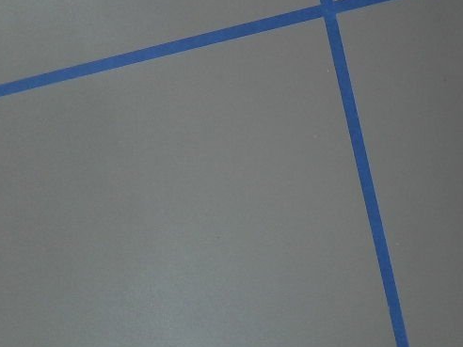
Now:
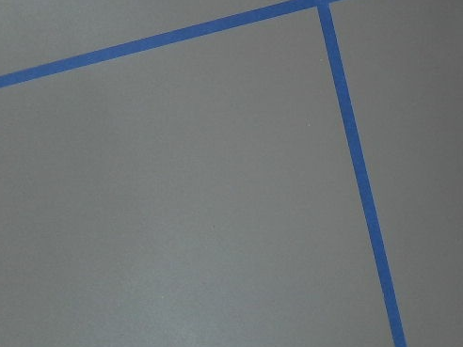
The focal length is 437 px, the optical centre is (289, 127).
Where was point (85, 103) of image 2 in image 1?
[88, 113]
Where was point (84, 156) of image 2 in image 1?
[87, 165]
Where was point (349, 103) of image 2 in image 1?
[356, 115]
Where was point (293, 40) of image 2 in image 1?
[299, 51]
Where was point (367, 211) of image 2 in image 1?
[373, 222]
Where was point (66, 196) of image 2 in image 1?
[69, 205]
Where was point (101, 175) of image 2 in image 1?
[105, 184]
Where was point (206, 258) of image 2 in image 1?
[211, 268]
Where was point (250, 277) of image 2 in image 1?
[255, 288]
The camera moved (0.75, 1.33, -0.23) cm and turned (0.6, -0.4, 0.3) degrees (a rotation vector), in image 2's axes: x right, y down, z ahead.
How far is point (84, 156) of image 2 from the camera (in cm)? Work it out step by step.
Match in image 1: (87, 165)
Lens distortion: small
With the camera's turn undone = (87, 165) rotated by (-0.6, 0.4, -0.3) degrees = (91, 171)
Parallax in y = 171 - 156 = 15 px
Pixels from centre = 171 - 127 = 44 px
Depth = (focal length * move down - pixels from centre * move ahead) / parallax = (437 * 1.33 - 44 * (-0.23)) / 15 = (581.21 - (-10.12)) / 15 = 591.33 / 15 = 39.4 cm
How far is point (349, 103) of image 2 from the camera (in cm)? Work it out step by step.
Match in image 1: (356, 115)
Lens distortion: small
With the camera's turn undone = (356, 115) rotated by (-0.6, 0.4, -0.3) degrees = (359, 119)
Parallax in y = 119 - 103 = 16 px
Pixels from centre = 119 - 127 = -8 px
Depth = (focal length * move down - pixels from centre * move ahead) / parallax = (437 * 1.33 - (-8) * (-0.23)) / 16 = (581.21 - 1.84) / 16 = 579.37 / 16 = 36.2 cm
